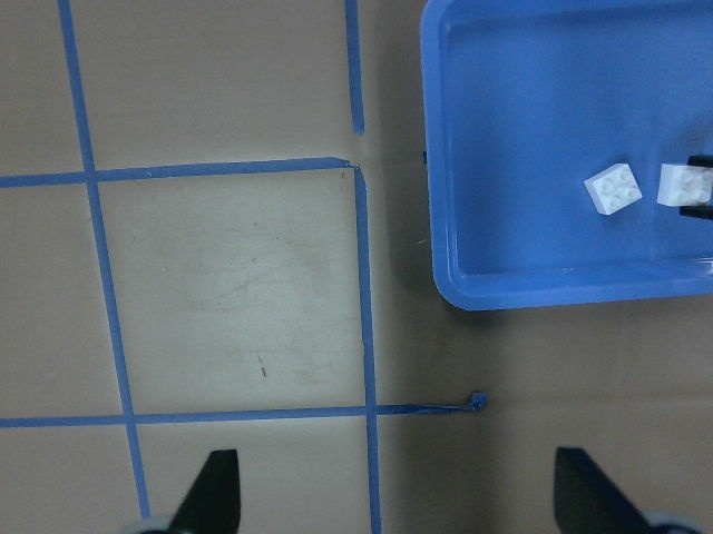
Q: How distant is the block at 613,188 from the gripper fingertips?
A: Around 359 millimeters
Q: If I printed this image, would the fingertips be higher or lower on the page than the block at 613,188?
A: Lower
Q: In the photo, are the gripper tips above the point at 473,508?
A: Yes
